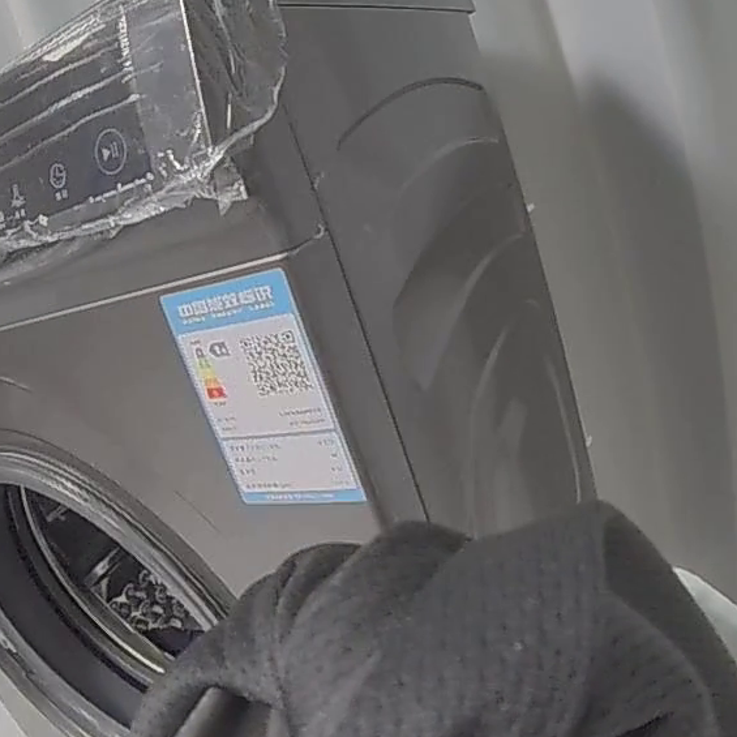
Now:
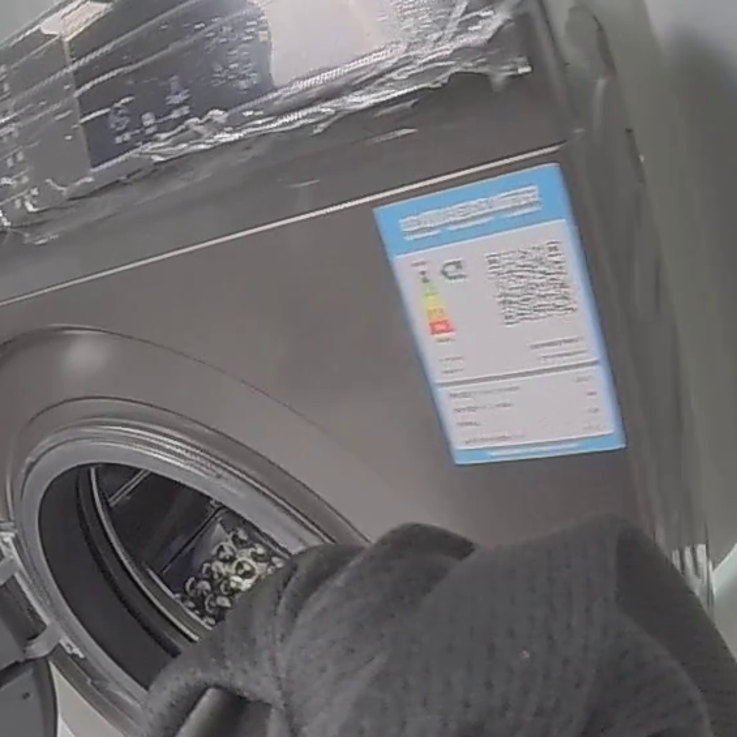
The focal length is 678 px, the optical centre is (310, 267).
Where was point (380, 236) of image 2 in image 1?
[165, 319]
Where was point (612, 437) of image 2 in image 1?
[355, 491]
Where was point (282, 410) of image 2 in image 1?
[122, 449]
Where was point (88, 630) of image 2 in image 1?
[15, 626]
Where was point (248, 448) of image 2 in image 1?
[107, 478]
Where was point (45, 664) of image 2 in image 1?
out of view
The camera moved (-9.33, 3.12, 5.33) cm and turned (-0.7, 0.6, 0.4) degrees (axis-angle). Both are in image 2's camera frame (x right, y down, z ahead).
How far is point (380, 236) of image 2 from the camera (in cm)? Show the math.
In image 1: (165, 319)
Lens distortion: small
Without the rotation = (165, 319) rotated by (0.7, -0.6, -0.4) degrees = (158, 312)
Parallax in x = 158 − 380 = -222 px
Pixels from centre = 158 − 310 = -152 px
Depth = (focal length × move right − pixels from centre × move ahead) ÷ parallax = (678 × (-9.33) − (-152) × 5.33) ÷ (-222) = (-6325.74 − (-810.16)) ÷ (-222) = -5515.58 ÷ (-222) = 24.8 cm
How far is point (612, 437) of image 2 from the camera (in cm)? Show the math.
In image 1: (355, 491)
Lens distortion: too large to triangulate
Depth ≈ 23.4 cm
